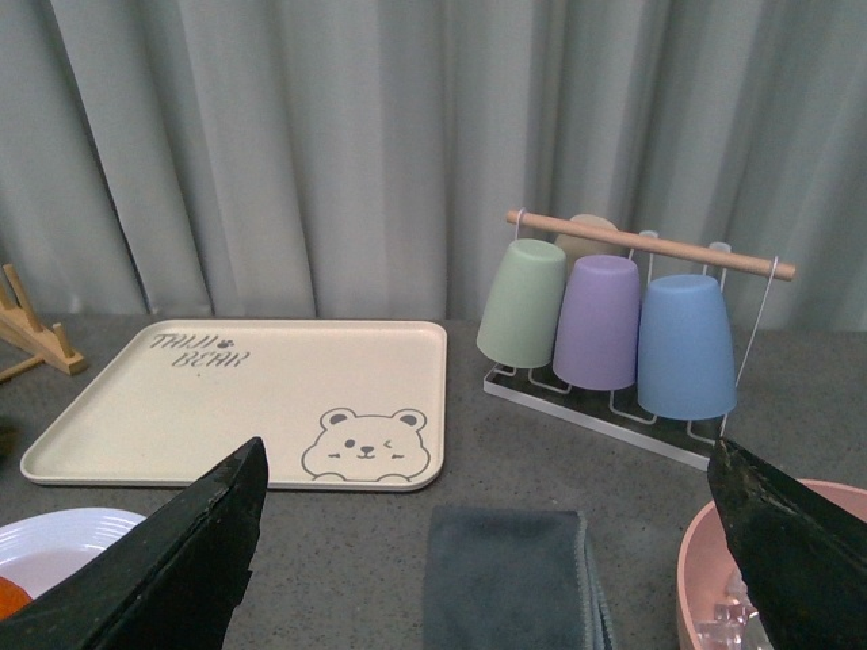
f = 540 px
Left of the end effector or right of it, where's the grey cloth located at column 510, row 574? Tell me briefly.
That's right.

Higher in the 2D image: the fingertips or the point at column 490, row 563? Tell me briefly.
In the 2D image, the fingertips appear higher than the point at column 490, row 563.

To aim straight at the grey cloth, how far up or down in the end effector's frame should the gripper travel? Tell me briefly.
Approximately 265 millimeters down.

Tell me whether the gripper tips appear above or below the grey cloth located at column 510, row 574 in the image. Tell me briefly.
In the image, the gripper tips are above the grey cloth located at column 510, row 574.

